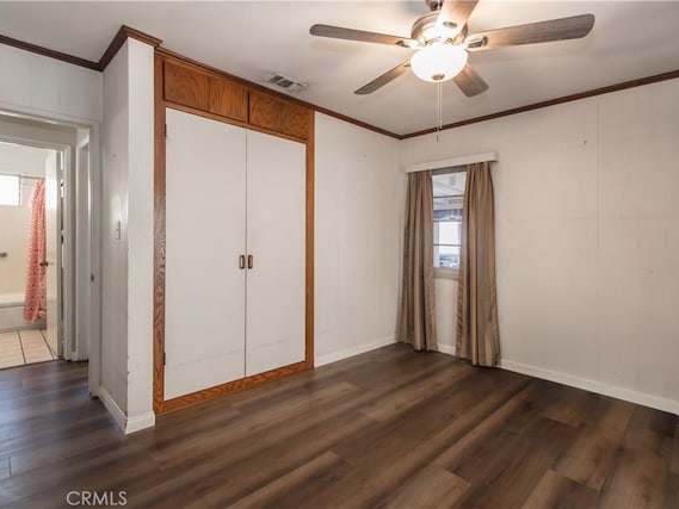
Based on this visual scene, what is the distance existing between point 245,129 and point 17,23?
145cm

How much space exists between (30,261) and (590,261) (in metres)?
6.73

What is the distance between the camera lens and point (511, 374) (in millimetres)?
3380

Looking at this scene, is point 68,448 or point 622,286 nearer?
point 68,448

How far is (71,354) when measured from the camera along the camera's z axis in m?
3.63

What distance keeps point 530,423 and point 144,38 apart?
366 cm

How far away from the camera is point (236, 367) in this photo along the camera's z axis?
291cm

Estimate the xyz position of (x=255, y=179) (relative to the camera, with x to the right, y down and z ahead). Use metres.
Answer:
(-0.71, -0.64, 2.99)

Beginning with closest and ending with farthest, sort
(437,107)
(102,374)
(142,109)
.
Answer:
1. (142,109)
2. (102,374)
3. (437,107)

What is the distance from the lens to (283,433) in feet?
7.50

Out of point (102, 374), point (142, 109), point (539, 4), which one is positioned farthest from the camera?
point (102, 374)

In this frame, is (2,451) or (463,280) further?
(463,280)

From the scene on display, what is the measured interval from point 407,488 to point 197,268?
6.50 feet

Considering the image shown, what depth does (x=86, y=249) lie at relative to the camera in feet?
11.3

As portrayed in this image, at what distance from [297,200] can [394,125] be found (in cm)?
156

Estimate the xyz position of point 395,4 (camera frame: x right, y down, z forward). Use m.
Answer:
(0.31, -1.39, 1.95)

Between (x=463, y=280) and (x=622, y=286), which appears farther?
(x=463, y=280)

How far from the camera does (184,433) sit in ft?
7.40

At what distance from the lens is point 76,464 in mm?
1919

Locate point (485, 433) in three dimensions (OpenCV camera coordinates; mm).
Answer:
(962, 1183, 2324)

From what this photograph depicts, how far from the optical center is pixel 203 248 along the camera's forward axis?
267 centimetres

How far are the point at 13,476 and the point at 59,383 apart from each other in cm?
141

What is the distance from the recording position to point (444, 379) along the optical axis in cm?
323
